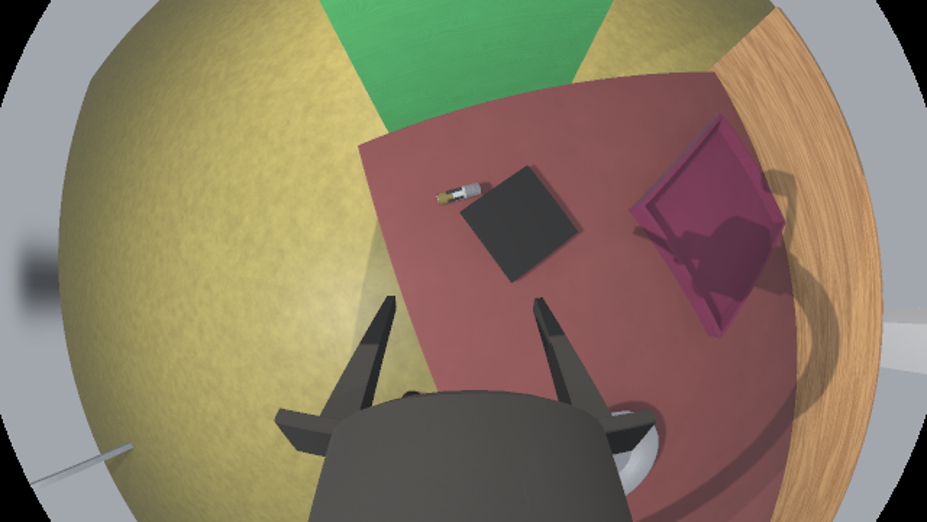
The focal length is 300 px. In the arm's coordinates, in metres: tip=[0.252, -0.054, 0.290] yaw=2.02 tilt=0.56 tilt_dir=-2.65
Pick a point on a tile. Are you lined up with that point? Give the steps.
Tile: at (519, 222)
Spot straight below the gripper: (466, 290)
Offset right in the picture: about 0.059 m
Offset up in the picture: about 0.077 m
Picture right, in the arm's axes = (cos(yaw), sin(yaw)) = (cos(2.02), sin(2.02)) = (-0.434, 0.901)
Picture up, in the arm's axes = (-sin(yaw), cos(yaw)) = (-0.901, -0.434)
Move = offset right * picture right + offset up * picture up = 0.059 * (-0.434, 0.901) + 0.077 * (-0.901, -0.434) = (-0.095, 0.020) m
New position = tip + move = (0.252, -0.054) + (-0.095, 0.020) = (0.157, -0.034) m
Distance to move = sqrt((-0.095)^2 + 0.020^2) = 0.097 m
Lined up (within 0.02 m)? 0.097 >= 0.02, so no
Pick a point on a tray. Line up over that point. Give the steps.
Tray: at (713, 224)
Spot straight below the gripper: (466, 290)
Offset right in the picture: about 0.369 m
Offset up in the picture: about 0.092 m
Picture right, in the arm's axes = (cos(yaw), sin(yaw)) = (cos(2.02), sin(2.02)) = (-0.434, 0.901)
Picture up, in the arm's axes = (-sin(yaw), cos(yaw)) = (-0.901, -0.434)
Move = offset right * picture right + offset up * picture up = 0.369 * (-0.434, 0.901) + 0.092 * (-0.901, -0.434) = (-0.243, 0.293) m
New position = tip + move = (0.252, -0.054) + (-0.243, 0.293) = (0.009, 0.239) m
Distance to move = sqrt((-0.243)^2 + 0.293^2) = 0.381 m
Lined up before the move (within 0.02 m)? 0.381 >= 0.02, so no
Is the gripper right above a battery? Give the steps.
Battery: at (458, 193)
Spot straight below the gripper: (466, 290)
Offset right in the picture: about -0.011 m
Offset up in the picture: about 0.109 m
Picture right, in the arm's axes = (cos(yaw), sin(yaw)) = (cos(2.02), sin(2.02)) = (-0.434, 0.901)
Picture up, in the arm's axes = (-sin(yaw), cos(yaw)) = (-0.901, -0.434)
Move = offset right * picture right + offset up * picture up = -0.011 * (-0.434, 0.901) + 0.109 * (-0.901, -0.434) = (-0.093, -0.057) m
New position = tip + move = (0.252, -0.054) + (-0.093, -0.057) = (0.159, -0.111) m
Distance to move = sqrt((-0.093)^2 + (-0.057)^2) = 0.109 m
Lined up (within 0.02 m)? 0.109 >= 0.02, so no
